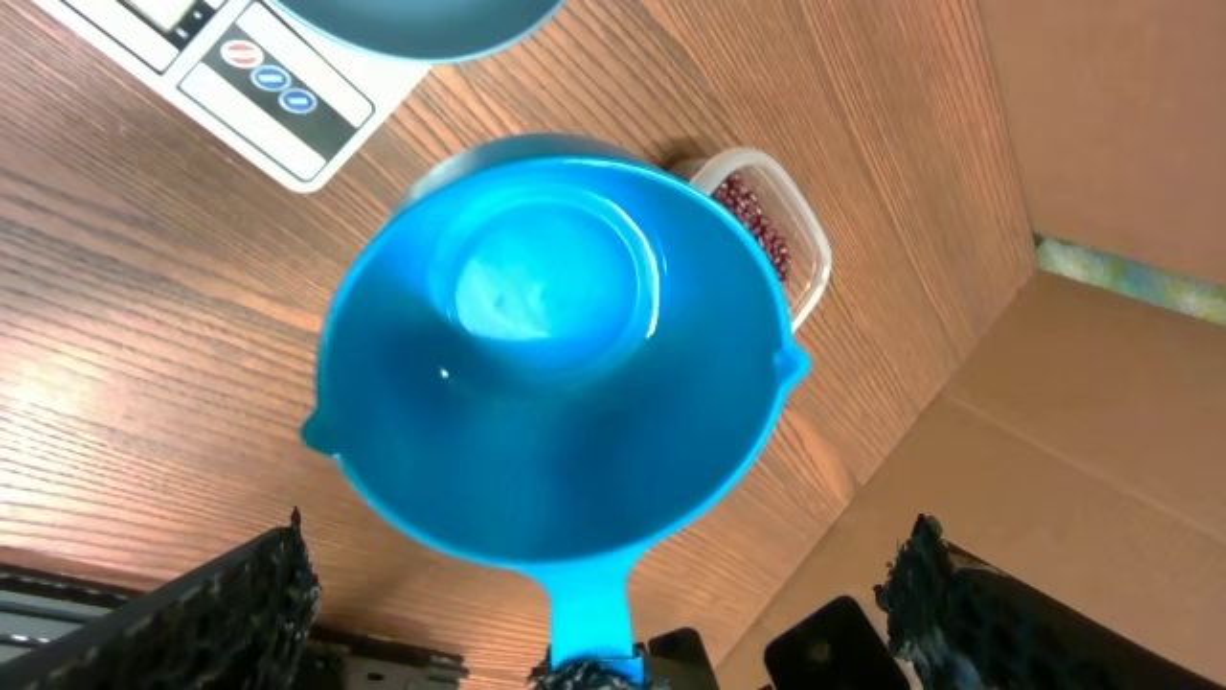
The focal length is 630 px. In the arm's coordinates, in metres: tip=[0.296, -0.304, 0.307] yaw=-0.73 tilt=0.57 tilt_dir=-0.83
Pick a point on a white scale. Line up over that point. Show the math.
White scale: at (288, 92)
Where the gripper would land: (445, 357)
Error right in the image ≈ 0.003 m
Error up in the image ≈ 0.036 m
Image right, in the arm's axes = (cos(yaw), sin(yaw)) = (cos(-0.73), sin(-0.73)) = (0.745, -0.667)
Image up, in the arm's axes = (-sin(yaw), cos(yaw)) = (0.667, 0.745)
Move = error right × image right + error up × image up = 0.003 × (0.745, -0.667) + 0.036 × (0.667, 0.745) = (0.026, 0.025) m
Target = tip + move = (0.296, -0.304) + (0.026, 0.025) = (0.322, -0.279) m
Length of the move = √(0.026² + 0.025²) = 0.036 m
Already lined up (within 0.02 m)? 0.036 ≥ 0.02, so no
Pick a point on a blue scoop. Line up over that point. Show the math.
Blue scoop: at (564, 363)
Where the gripper would land: (445, 357)
Error right in the image ≈ 0.029 m
Error up in the image ≈ -0.007 m
Image right, in the arm's axes = (cos(yaw), sin(yaw)) = (cos(-0.73), sin(-0.73)) = (0.745, -0.667)
Image up, in the arm's axes = (-sin(yaw), cos(yaw)) = (0.667, 0.745)
Move = error right × image right + error up × image up = 0.029 × (0.745, -0.667) + (-0.007) × (0.667, 0.745) = (0.017, -0.025) m
Target = tip + move = (0.296, -0.304) + (0.017, -0.025) = (0.313, -0.329) m
Length of the move = √(0.017² + (-0.025)²) = 0.030 m
Already lined up (within 0.02 m)? 0.030 ≥ 0.02, so no
